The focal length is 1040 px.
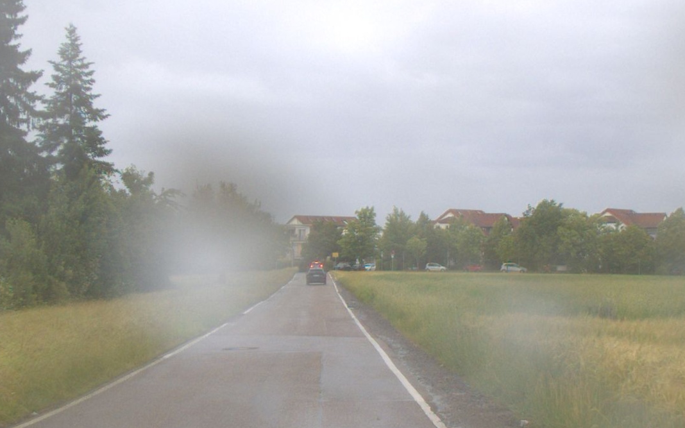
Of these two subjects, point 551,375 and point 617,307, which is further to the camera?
point 617,307

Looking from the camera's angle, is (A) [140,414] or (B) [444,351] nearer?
(A) [140,414]

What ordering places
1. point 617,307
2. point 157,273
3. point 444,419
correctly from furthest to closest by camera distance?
point 157,273
point 617,307
point 444,419

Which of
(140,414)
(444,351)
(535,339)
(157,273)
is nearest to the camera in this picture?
(140,414)

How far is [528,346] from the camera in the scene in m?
12.1

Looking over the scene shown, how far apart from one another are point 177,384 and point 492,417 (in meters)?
5.51

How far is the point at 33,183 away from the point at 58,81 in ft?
23.3

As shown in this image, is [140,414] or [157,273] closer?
[140,414]

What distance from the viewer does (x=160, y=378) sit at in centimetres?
1588

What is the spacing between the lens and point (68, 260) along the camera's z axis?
170ft

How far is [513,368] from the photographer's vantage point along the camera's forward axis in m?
12.6

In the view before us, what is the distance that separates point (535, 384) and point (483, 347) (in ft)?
14.8

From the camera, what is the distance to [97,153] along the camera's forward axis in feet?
192

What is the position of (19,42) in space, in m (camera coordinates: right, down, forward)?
(-16.60, -8.35, 53.73)

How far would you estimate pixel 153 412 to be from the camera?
11551 mm

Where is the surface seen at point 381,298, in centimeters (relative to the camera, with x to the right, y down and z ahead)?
(160, 324, 4160)

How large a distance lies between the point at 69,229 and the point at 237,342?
30231 mm

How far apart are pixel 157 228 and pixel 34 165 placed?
15.9 metres

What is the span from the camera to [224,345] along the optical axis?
73.1ft

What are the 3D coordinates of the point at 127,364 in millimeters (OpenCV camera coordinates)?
(-3936, 2637, 18888)

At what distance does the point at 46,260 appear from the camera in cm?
4781

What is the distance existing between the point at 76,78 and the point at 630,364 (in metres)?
52.1

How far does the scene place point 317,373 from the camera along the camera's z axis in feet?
51.8
